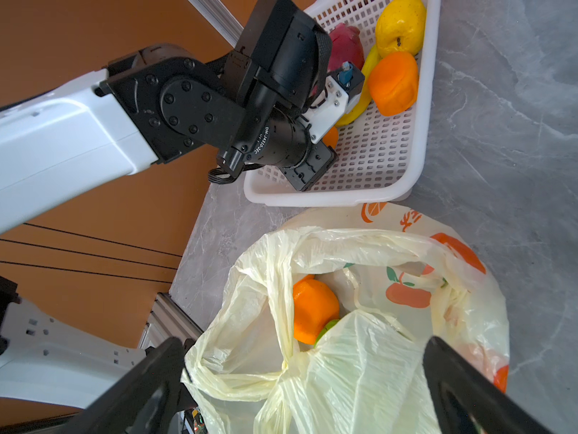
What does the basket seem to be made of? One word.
Plastic
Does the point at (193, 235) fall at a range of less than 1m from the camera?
Yep
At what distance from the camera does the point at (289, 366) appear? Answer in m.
0.202m
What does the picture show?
A robot arm reaches into a white basket of colorful fruit, next to a thin pale bag with orange items inside, on a gray marbled surface.
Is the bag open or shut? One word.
Open
